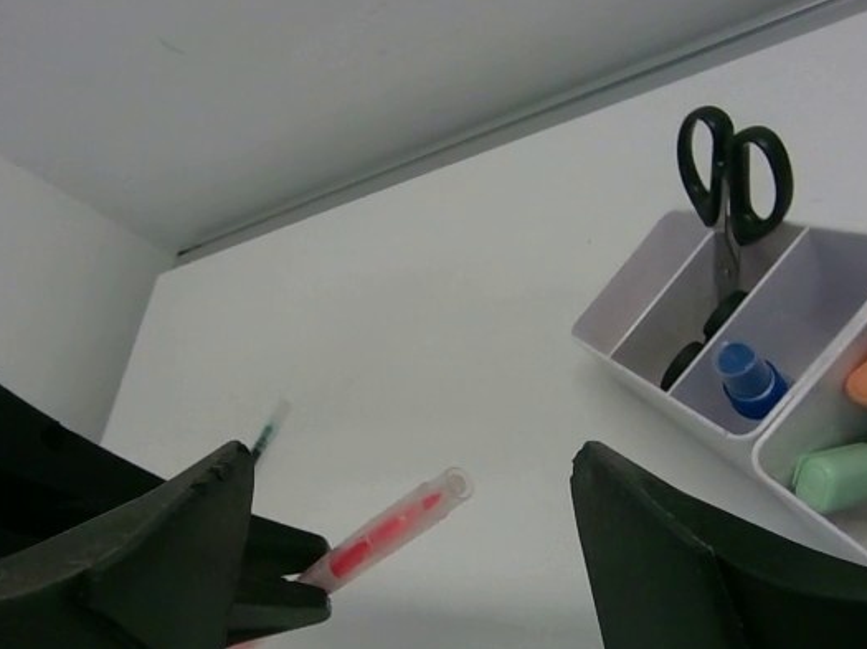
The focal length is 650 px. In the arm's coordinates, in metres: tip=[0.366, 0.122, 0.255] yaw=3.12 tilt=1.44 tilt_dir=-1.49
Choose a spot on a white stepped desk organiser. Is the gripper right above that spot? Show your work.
White stepped desk organiser: pixel (814, 317)
Going straight down, the gripper lands at: (731, 619)
Offset right in the image ≈ 0.084 m
Offset up in the image ≈ 0.106 m
Image right, in the arm's axes = (cos(yaw), sin(yaw)) = (cos(3.12), sin(3.12)) = (-1.000, 0.022)
Image up, in the arm's axes = (-sin(yaw), cos(yaw)) = (-0.022, -1.000)
Move = offset right × image right + offset up × image up = 0.084 × (-1.000, 0.022) + 0.106 × (-0.022, -1.000) = (-0.086, -0.104) m
Goal = tip + move = (0.366, 0.122) + (-0.086, -0.104) = (0.280, 0.018) m
Distance to move = √((-0.086)² + (-0.104)²) = 0.135 m
Lined up (within 0.02 m)? 0.135 ≥ 0.02, so no
